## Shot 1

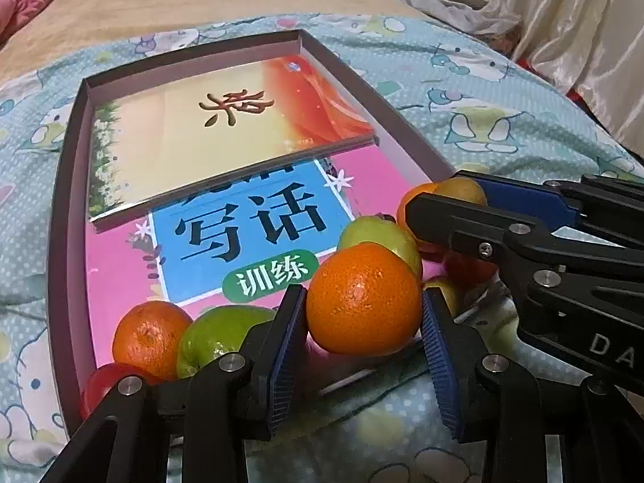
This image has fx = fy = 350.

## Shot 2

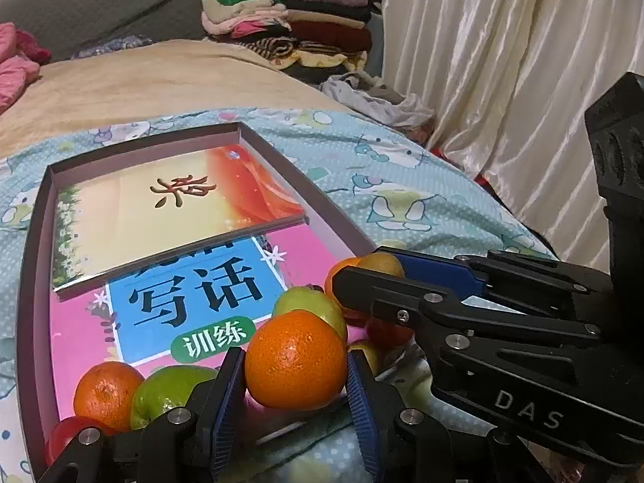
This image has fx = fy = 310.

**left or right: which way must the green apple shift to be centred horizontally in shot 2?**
Right

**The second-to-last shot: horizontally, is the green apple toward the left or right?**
Left

